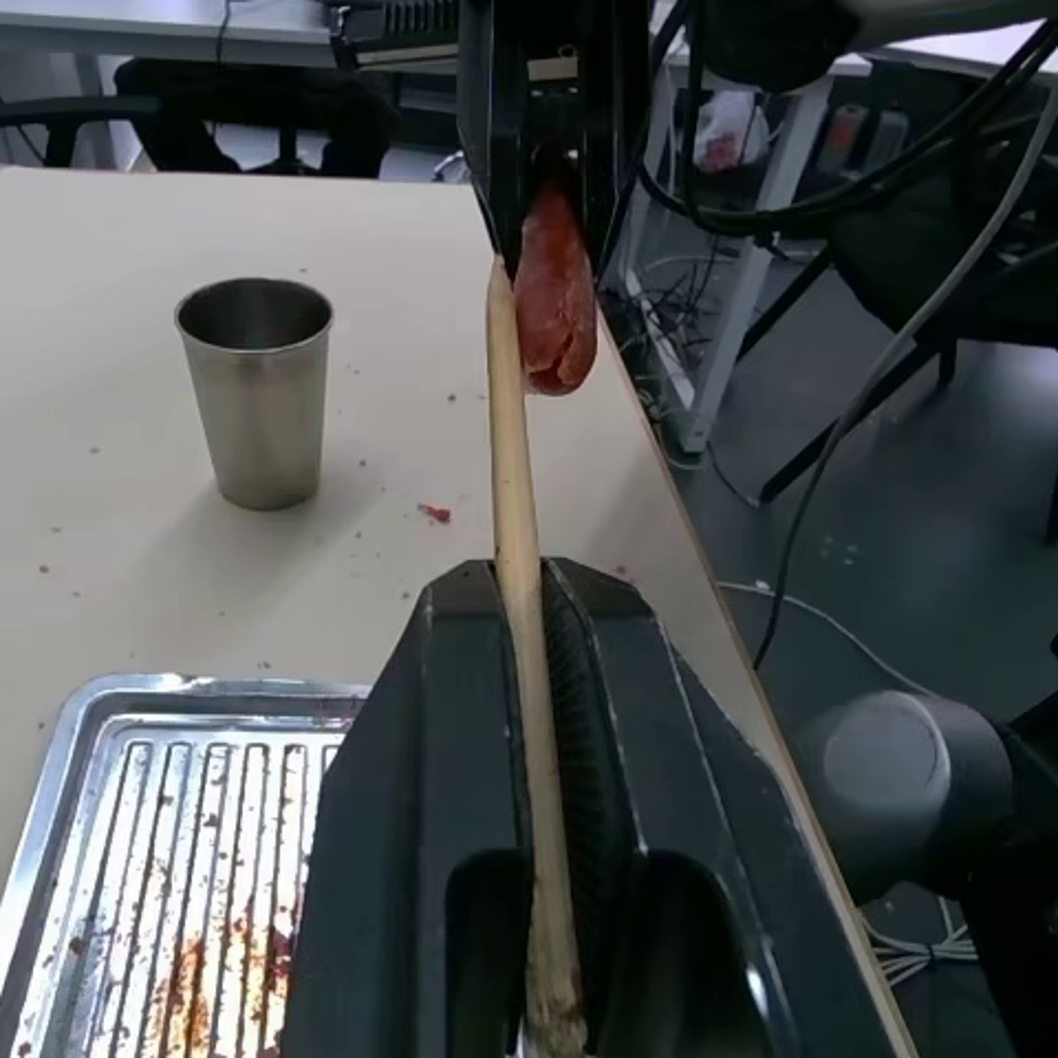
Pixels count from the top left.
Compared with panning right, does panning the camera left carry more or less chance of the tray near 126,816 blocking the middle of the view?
more
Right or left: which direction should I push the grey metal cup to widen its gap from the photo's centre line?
left
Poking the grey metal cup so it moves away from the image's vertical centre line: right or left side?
right
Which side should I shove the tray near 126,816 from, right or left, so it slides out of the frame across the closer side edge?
right
